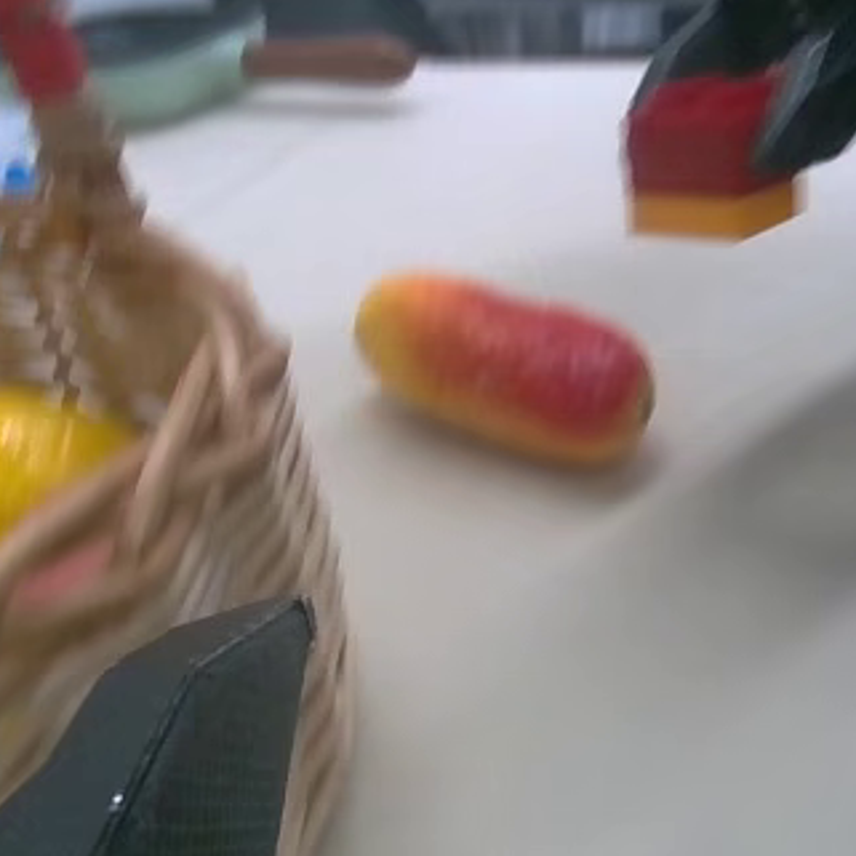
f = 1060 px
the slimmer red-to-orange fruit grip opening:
5cm.
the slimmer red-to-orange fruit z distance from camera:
32cm.
